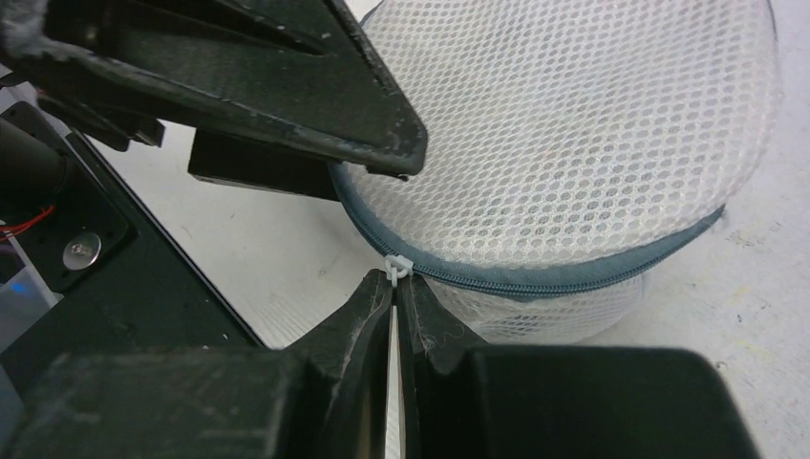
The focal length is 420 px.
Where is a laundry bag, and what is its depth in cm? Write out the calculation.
Pixel: (594, 102)
Edges: (332, 171), (752, 171)
Span in pixels = 752 - 332 = 420 px
Real span ≈ 13.7 cm
Distance = focal length × real span / span in pixels = 420 × 13.7 / 420 = 13.7 cm
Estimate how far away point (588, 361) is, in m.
0.033
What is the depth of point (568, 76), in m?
0.153
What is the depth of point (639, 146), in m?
0.133
